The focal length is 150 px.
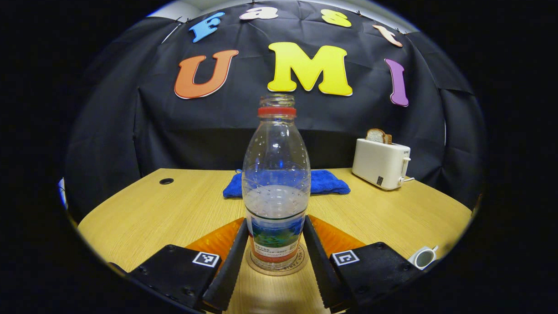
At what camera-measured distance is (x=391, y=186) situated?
0.346m

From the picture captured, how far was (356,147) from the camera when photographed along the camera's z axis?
496 mm

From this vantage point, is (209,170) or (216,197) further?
(209,170)

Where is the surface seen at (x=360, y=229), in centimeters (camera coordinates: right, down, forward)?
(15.3, 15.2, 20.7)

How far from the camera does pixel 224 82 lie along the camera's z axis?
0.457m

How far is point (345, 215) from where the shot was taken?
0.262 meters

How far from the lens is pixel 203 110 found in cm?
47.2

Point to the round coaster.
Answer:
[300,264]

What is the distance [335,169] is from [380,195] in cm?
25.3

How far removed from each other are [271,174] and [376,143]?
44.6cm

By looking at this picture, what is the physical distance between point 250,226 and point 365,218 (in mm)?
254

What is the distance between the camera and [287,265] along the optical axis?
0.127 m

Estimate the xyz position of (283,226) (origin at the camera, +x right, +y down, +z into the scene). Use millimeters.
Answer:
(4, 61, 101)

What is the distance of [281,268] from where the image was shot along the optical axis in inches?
4.92

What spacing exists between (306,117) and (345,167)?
0.301 meters

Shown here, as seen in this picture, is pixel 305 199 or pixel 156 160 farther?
pixel 156 160

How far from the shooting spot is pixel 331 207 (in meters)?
0.301

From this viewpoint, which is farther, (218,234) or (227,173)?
(227,173)

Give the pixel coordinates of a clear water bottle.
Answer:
[276,189]
